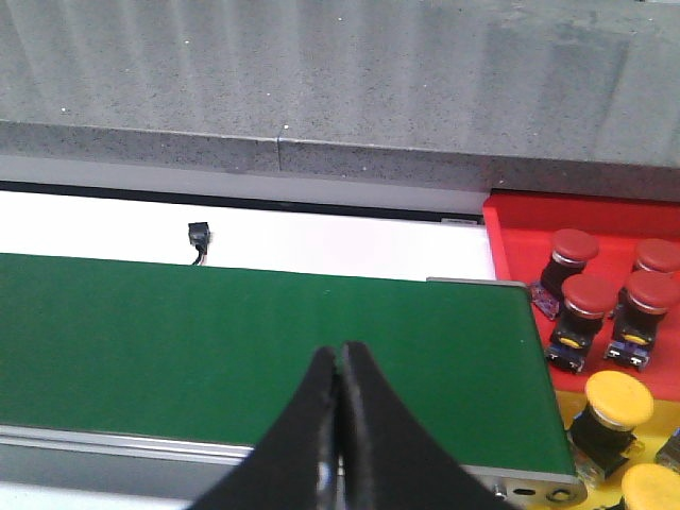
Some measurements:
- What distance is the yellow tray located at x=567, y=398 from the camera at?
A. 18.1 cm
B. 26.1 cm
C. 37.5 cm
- C
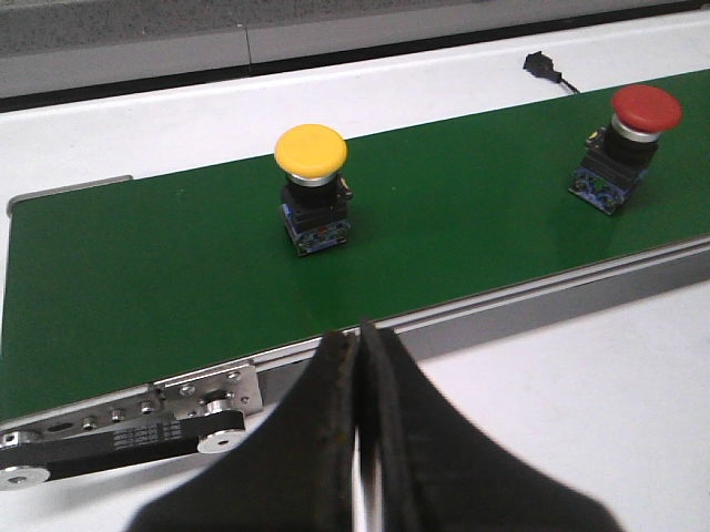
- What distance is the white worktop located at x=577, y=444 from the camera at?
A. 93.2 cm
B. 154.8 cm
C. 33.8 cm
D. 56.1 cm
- C
